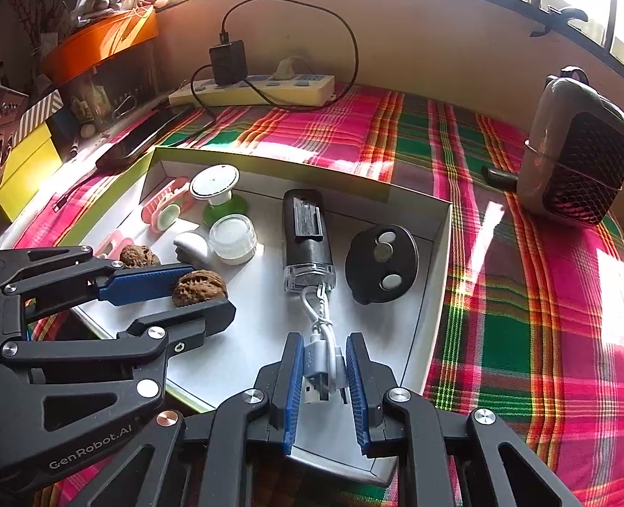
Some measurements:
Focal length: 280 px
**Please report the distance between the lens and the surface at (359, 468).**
3.7 inches.

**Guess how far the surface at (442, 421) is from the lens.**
2.5 inches.

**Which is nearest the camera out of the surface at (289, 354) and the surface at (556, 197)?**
The surface at (289, 354).

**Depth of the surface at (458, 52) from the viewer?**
11.4 inches.

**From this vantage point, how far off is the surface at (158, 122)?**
12.3 inches.

